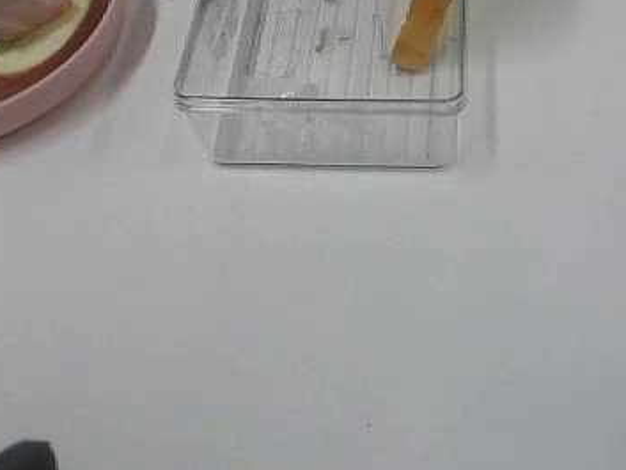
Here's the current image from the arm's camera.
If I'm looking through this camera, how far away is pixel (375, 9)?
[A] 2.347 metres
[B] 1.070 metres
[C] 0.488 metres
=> [C] 0.488 metres
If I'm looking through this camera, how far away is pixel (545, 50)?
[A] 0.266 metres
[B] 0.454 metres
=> [B] 0.454 metres
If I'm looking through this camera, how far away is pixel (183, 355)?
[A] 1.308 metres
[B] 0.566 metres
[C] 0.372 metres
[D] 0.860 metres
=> [C] 0.372 metres
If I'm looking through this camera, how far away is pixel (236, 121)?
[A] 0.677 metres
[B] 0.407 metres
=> [B] 0.407 metres
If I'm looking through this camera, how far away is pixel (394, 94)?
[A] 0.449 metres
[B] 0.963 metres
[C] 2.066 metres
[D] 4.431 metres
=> [A] 0.449 metres
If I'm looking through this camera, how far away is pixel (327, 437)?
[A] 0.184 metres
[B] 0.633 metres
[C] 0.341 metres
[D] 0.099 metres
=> [C] 0.341 metres
